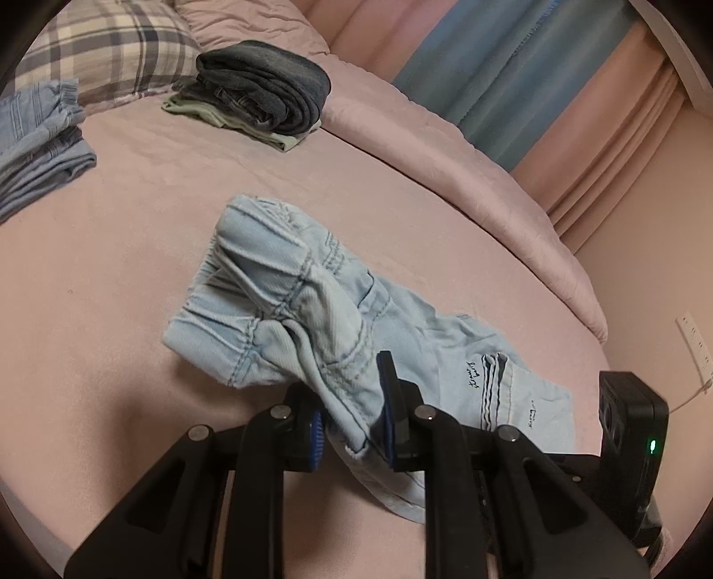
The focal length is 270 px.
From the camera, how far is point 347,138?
0.513 metres

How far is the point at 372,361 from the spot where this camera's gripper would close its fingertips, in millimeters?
37

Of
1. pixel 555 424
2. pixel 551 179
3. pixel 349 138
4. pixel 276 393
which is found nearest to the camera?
pixel 276 393

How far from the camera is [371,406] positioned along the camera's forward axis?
9.2cm

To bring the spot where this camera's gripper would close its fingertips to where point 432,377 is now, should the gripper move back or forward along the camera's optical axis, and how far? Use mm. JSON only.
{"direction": "forward", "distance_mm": 82}

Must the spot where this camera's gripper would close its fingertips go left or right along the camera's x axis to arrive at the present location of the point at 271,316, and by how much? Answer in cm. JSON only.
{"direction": "left", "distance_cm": 2.9}

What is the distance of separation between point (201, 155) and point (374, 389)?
1.076 ft

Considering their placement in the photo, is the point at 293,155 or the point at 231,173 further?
the point at 293,155

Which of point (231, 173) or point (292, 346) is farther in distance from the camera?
point (231, 173)

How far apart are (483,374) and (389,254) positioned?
173 millimetres

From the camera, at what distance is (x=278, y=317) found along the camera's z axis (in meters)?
0.088

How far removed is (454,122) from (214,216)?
1.316m

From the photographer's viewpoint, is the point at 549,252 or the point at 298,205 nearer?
the point at 298,205

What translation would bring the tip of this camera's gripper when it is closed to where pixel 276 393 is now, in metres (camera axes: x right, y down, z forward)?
(-0.051, 0.028, 0.027)

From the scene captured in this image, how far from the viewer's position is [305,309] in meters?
0.088

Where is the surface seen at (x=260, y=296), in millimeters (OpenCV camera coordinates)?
(-32, 2, 86)

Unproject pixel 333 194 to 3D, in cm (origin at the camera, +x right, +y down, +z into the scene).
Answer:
(-3.4, -13.0, 35.1)

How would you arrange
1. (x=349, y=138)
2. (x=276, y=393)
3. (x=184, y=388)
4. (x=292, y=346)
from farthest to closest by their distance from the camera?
1. (x=349, y=138)
2. (x=276, y=393)
3. (x=184, y=388)
4. (x=292, y=346)

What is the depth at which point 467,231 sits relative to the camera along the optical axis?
53.6 centimetres

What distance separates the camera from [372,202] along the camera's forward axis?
391 millimetres

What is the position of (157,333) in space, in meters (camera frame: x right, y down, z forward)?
(-0.125, 0.026, 0.136)

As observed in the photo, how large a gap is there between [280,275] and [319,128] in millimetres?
544

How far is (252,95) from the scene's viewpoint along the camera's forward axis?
0.292 metres

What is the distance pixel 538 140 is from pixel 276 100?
1.459m

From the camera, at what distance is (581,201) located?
120.2cm

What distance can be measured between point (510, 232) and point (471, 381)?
0.496m

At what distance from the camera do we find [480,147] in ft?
3.864
